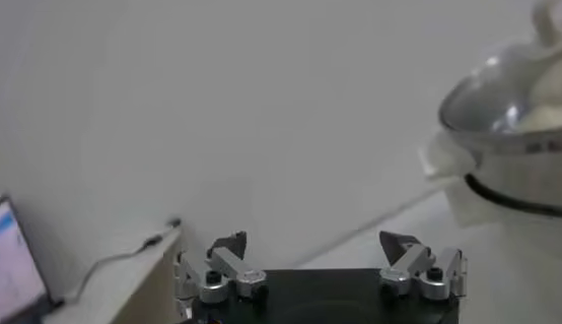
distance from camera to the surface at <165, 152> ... 67.8 cm
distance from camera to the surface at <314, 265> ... 67.7 cm
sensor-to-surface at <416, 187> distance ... 65.8 cm
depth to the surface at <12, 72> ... 65.9 cm
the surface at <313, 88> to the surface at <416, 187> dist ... 28.2 cm
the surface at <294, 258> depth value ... 72.1 cm
